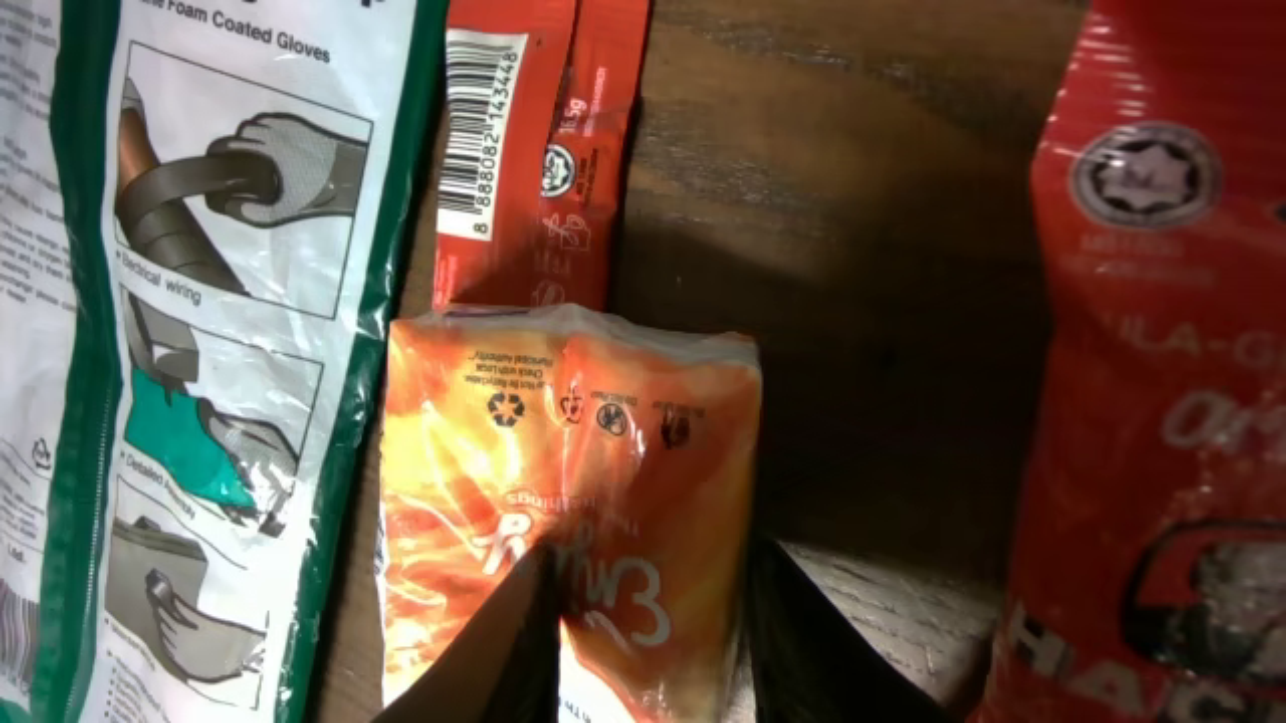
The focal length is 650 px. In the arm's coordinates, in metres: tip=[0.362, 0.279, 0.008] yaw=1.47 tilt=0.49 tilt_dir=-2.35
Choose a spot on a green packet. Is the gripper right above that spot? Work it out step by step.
Green packet: pixel (216, 119)
Spot straight below the gripper: (635, 597)
Error right in the image ≈ -0.084 m
Error up in the image ≈ 0.074 m
Image right, in the arm's axes = (cos(yaw), sin(yaw)) = (cos(1.47), sin(1.47)) = (0.101, 0.995)
Image up, in the arm's axes = (-sin(yaw), cos(yaw)) = (-0.995, 0.101)
Move = error right × image right + error up × image up = -0.084 × (0.101, 0.995) + 0.074 × (-0.995, 0.101) = (-0.082, -0.076) m
Target = tip + move = (0.362, 0.279) + (-0.082, -0.076) = (0.280, 0.203) m
Distance to move = √((-0.082)² + (-0.076)²) = 0.112 m
Lined up (within 0.02 m)? 0.112 ≥ 0.02, so no
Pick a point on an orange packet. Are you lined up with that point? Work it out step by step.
Orange packet: pixel (573, 418)
Spot straight below the gripper: (635, 597)
Error right in the image ≈ -0.005 m
Error up in the image ≈ 0.028 m
Image right, in the arm's axes = (cos(yaw), sin(yaw)) = (cos(1.47), sin(1.47)) = (0.101, 0.995)
Image up, in the arm's axes = (-sin(yaw), cos(yaw)) = (-0.995, 0.101)
Move = error right × image right + error up × image up = -0.005 × (0.101, 0.995) + 0.028 × (-0.995, 0.101) = (-0.028, -0.002) m
Target = tip + move = (0.362, 0.279) + (-0.028, -0.002) = (0.334, 0.277) m
Distance to move = √((-0.028)² + (-0.002)²) = 0.028 m
Lined up (within 0.02 m)? 0.028 ≥ 0.02, so no
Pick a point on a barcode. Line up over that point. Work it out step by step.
Barcode: pixel (485, 57)
Spot straight below the gripper: (635, 597)
Error right in the image ≈ -0.030 m
Error up in the image ≈ 0.081 m
Image right, in the arm's axes = (cos(yaw), sin(yaw)) = (cos(1.47), sin(1.47)) = (0.101, 0.995)
Image up, in the arm's axes = (-sin(yaw), cos(yaw)) = (-0.995, 0.101)
Move = error right × image right + error up × image up = -0.030 × (0.101, 0.995) + 0.081 × (-0.995, 0.101) = (-0.084, -0.022) m
Target = tip + move = (0.362, 0.279) + (-0.084, -0.022) = (0.278, 0.257) m
Distance to move = √((-0.084)² + (-0.022)²) = 0.087 m
Lined up before the move (within 0.02 m)? 0.087 ≥ 0.02, so no
